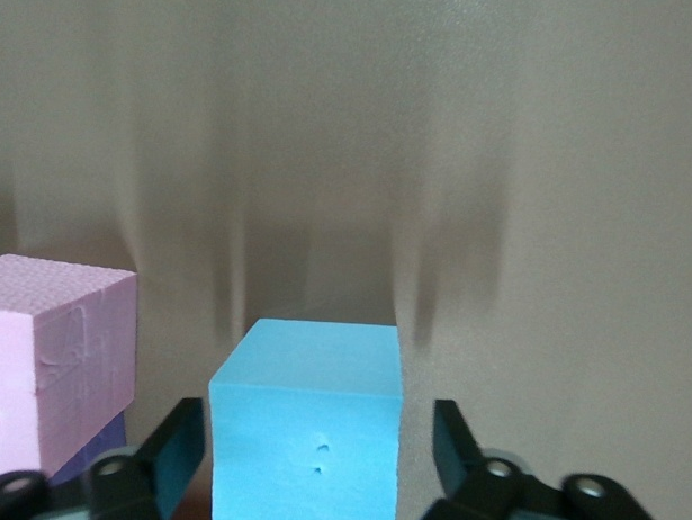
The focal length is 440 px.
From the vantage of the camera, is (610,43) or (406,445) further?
(406,445)

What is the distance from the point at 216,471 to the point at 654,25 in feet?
0.69

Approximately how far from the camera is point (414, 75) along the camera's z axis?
16.4cm

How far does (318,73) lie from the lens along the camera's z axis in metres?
0.17

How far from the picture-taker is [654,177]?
0.17m

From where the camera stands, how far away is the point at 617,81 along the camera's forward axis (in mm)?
159

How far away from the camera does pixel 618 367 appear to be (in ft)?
0.59

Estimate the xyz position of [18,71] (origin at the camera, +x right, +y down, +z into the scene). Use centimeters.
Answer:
(-13.2, -7.6, 17.5)

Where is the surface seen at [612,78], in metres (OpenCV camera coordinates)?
(0.098, -0.067, 0.159)

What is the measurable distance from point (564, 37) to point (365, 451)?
159mm

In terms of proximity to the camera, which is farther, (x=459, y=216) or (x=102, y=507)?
(x=459, y=216)

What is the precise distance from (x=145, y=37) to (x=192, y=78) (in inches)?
0.92

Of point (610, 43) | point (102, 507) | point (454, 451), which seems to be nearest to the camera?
point (102, 507)

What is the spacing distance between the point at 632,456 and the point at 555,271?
92 millimetres

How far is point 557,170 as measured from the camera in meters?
0.17

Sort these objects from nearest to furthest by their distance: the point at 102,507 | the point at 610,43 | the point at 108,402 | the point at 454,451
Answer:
the point at 102,507 → the point at 454,451 → the point at 610,43 → the point at 108,402

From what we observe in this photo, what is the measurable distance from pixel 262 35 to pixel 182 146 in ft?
0.18

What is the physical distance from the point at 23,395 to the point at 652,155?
9.26 inches

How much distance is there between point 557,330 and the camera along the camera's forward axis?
0.590ft

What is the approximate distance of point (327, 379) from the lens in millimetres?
134

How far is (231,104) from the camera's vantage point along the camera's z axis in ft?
0.56

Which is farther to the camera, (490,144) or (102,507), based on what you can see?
(490,144)

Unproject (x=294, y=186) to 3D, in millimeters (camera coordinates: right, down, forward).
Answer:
(-21, -30, 176)
